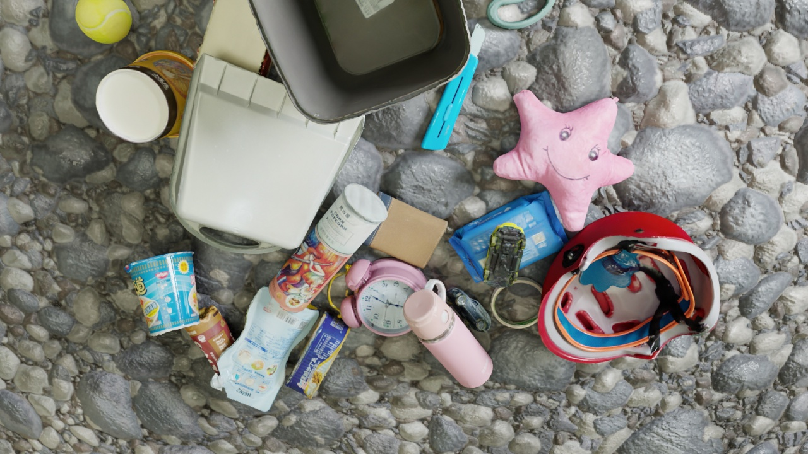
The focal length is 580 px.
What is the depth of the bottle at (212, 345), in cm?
94.4
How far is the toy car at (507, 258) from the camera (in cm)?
80.9
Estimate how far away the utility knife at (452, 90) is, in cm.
78.7
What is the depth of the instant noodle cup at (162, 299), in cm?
86.2
